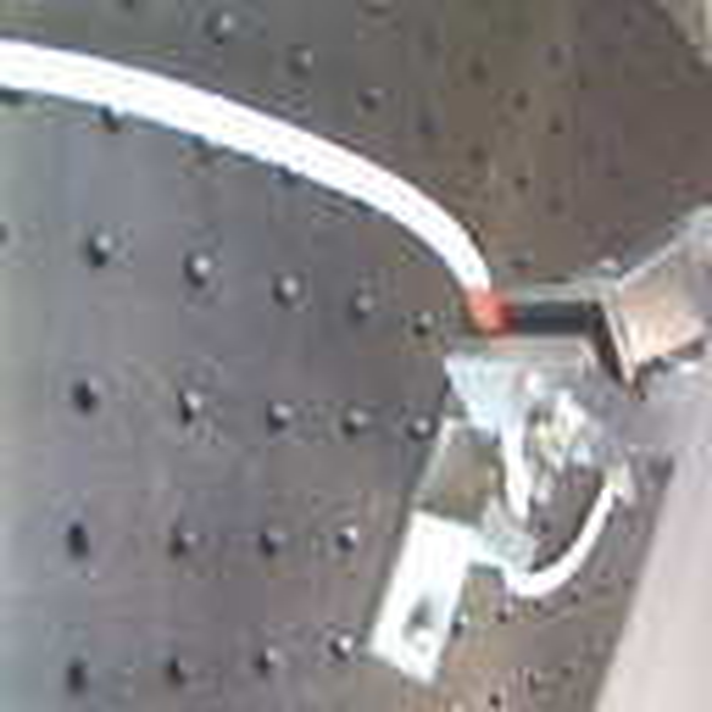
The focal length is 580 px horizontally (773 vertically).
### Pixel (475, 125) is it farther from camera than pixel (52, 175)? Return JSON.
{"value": true}

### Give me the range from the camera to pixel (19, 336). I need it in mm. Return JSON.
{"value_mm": 113}

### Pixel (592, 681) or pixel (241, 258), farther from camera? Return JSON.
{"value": "pixel (592, 681)"}

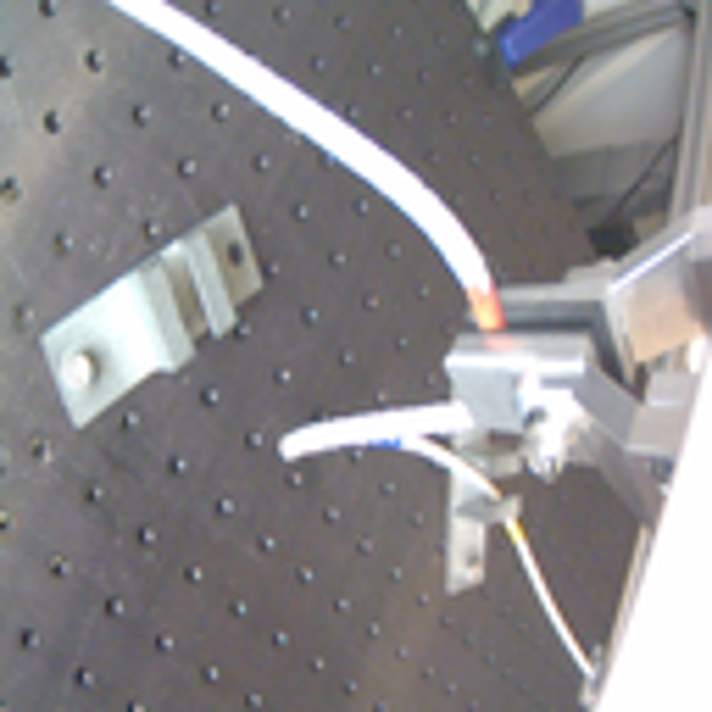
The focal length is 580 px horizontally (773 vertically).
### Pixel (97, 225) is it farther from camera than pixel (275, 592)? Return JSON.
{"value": false}

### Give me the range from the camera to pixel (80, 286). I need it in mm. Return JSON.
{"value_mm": 201}

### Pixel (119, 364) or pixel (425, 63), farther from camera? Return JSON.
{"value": "pixel (425, 63)"}

